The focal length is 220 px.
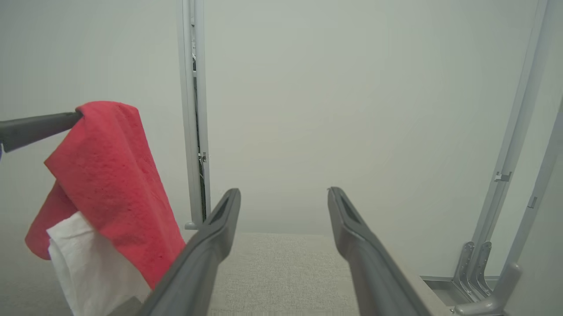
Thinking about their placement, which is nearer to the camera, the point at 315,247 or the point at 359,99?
the point at 315,247

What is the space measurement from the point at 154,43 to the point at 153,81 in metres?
0.105

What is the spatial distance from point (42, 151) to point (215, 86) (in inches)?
24.95

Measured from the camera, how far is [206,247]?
73 millimetres

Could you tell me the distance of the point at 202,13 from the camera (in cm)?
59.8

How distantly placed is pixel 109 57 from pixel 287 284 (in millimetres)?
781

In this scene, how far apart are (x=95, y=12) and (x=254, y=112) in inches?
20.84

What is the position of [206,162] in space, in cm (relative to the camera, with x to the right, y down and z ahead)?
(-24.7, -4.1, 71.0)

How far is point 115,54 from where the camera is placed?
618 mm

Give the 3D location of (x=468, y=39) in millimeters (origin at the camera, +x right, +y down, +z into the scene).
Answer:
(531, -385, 594)

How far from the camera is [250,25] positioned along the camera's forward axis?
60.5 centimetres

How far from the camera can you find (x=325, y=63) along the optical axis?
625 mm

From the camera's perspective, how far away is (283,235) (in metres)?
0.484

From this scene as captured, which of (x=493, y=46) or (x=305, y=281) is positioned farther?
(x=493, y=46)

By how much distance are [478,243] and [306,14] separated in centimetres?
92.4

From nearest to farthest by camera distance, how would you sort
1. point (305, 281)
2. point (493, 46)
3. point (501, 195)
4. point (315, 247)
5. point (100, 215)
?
point (100, 215) → point (305, 281) → point (315, 247) → point (493, 46) → point (501, 195)

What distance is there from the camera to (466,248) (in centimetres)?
73.1

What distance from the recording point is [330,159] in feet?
2.285

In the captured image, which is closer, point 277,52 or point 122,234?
point 122,234

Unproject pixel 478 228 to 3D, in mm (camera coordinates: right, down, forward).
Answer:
(677, 185, 727)

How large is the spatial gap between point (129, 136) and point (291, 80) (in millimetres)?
506

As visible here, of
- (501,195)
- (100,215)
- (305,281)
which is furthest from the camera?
(501,195)

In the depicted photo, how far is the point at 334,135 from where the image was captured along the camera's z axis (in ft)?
2.223
